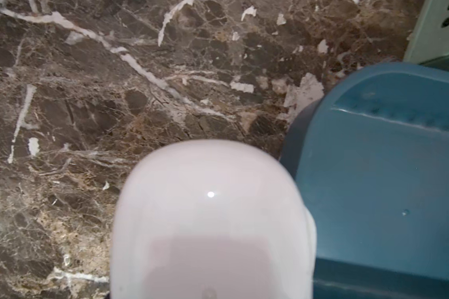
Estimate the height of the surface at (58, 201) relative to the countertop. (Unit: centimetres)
Approximately 0.0 centimetres
